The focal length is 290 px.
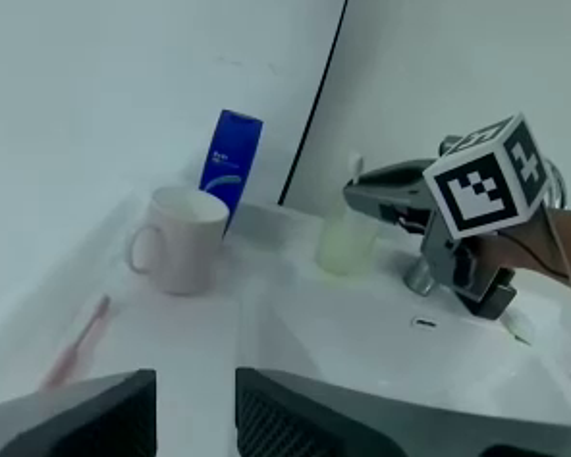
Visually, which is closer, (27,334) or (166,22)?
(27,334)

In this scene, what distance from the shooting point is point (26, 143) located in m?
0.385

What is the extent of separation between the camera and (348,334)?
0.431m

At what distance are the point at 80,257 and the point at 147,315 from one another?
9.4 centimetres

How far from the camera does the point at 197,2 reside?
0.337 meters

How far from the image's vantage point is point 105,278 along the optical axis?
0.253 meters

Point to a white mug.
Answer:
(178, 241)

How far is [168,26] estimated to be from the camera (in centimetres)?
34.6

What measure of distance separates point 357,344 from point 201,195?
320 mm

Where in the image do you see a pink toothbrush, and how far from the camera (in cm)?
(74, 338), 18.0 cm

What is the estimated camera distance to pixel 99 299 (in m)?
0.225

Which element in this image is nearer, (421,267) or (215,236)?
(215,236)

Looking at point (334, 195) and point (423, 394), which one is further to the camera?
point (334, 195)

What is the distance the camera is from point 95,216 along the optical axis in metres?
0.302

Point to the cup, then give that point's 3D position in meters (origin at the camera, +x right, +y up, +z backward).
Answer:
(344, 241), at (0.079, -0.018, -0.401)

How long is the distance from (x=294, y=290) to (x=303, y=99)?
26.7 centimetres

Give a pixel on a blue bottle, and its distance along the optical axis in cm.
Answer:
(230,161), 33.3 cm

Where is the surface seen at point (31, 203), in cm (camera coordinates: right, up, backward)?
(-50.0, 5.3, -43.5)

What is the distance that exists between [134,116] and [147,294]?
294 mm

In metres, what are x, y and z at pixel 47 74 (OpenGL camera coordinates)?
(-0.381, 0.271, -0.343)

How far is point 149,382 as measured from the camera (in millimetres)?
83
